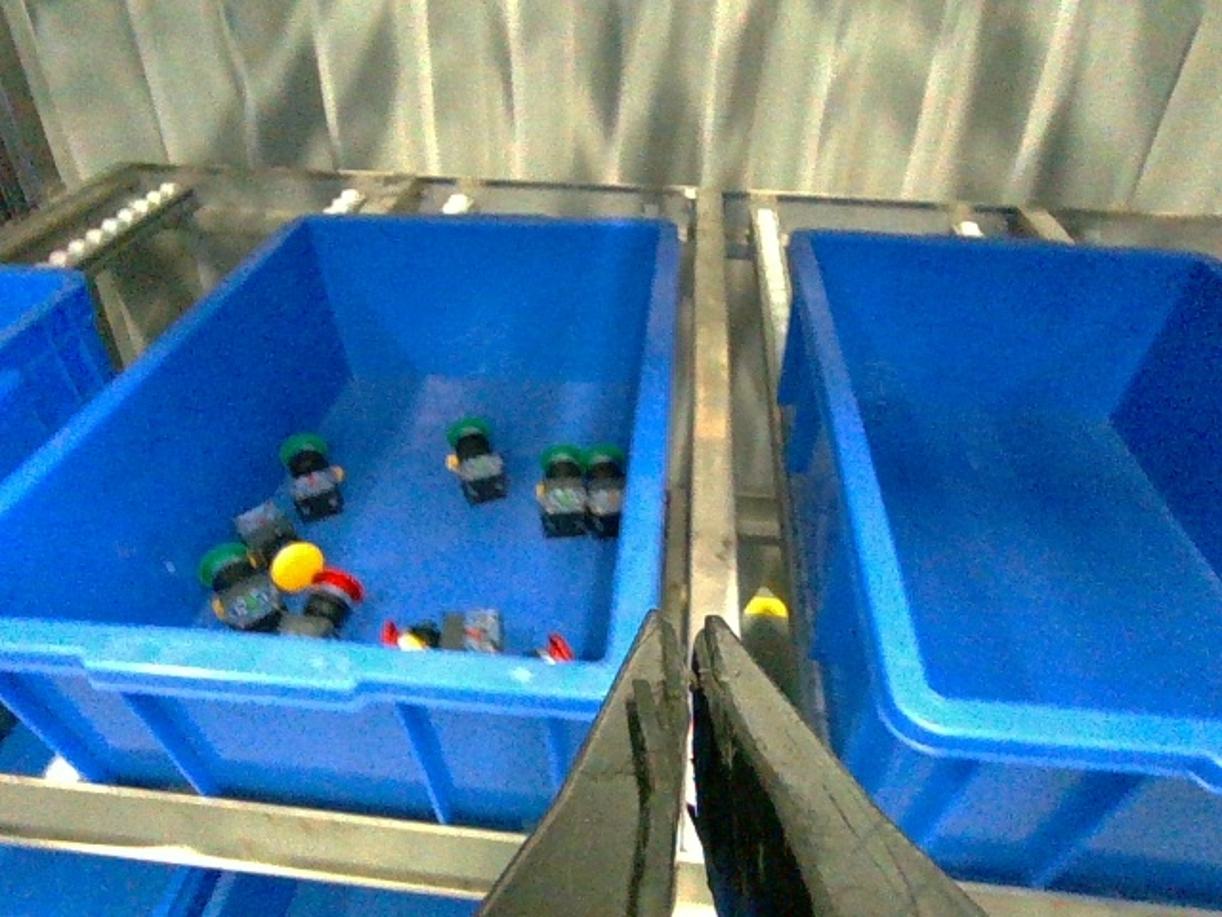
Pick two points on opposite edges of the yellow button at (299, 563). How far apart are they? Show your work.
Real span ≈ 3.8 cm
Endpoints: (276, 586), (316, 547)
Span in the image = √((316 - 276)² + (586 - 547)²) = 56 px
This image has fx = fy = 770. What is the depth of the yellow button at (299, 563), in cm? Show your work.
Depth = focal length × real span / span in the image = 770 × 3.8 / 56 = 52.2 cm
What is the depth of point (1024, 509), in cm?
65.2
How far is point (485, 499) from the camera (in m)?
0.64
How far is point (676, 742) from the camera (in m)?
0.07
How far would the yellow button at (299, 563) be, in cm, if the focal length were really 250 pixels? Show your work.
Depth = focal length × real span / span in the image = 250 × 3.8 / 56 = 17.0 cm
